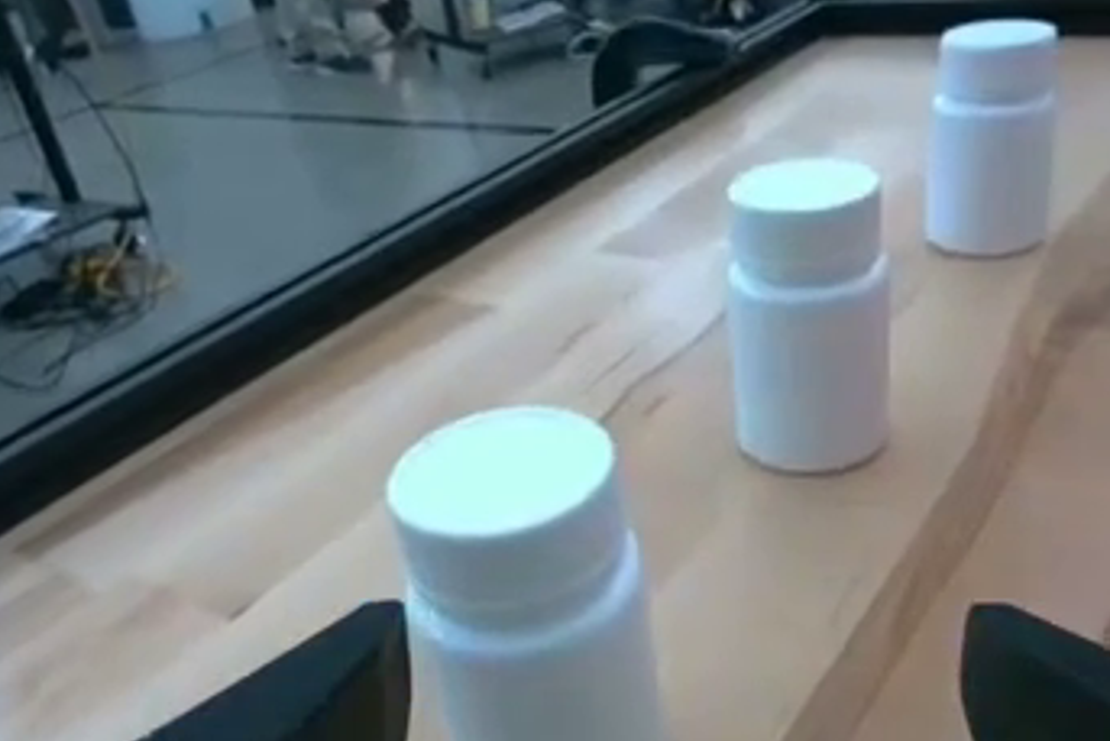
Which is horizontally closer to the right edge of the image, the cap @ (804, 202) or the bottle @ (503, 490)?

the cap

If the wrist camera were aimed at the cap @ (804, 202), which way should it pan to aim at the bottle @ (503, 490), left or right?

left

If the photo is revealed on screen with an upward wipe, which of the bottle @ (503, 490) or the cap @ (804, 202) shows up first?

the bottle

In pixel coordinates where y counts downward from the top row, which of the cap @ (804, 202) or the bottle @ (503, 490) has the larger y value?

the bottle

Suppose we store range-from-camera for the cap @ (804, 202) and the bottle @ (503, 490). Which gets the maximum of the two ranges, the bottle @ (503, 490) or the cap @ (804, 202)?

the cap

